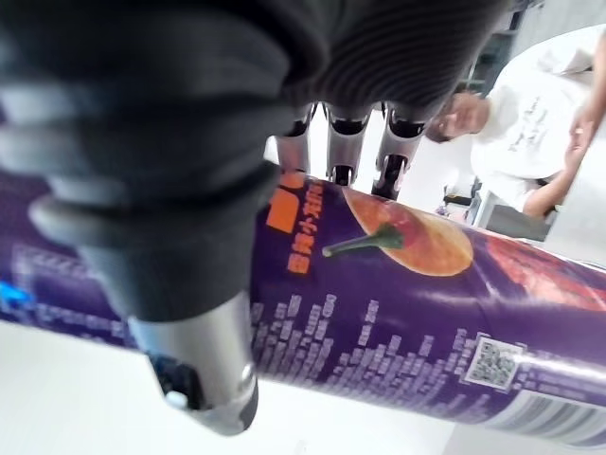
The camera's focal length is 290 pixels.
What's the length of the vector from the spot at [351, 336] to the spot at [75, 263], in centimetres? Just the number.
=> 8.1
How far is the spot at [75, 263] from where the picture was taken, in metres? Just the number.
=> 0.078
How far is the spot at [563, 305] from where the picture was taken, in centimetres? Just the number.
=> 9.7
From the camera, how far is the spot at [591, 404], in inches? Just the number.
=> 3.7
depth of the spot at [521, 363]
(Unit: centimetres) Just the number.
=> 9.2
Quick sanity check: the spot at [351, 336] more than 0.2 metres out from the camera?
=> no
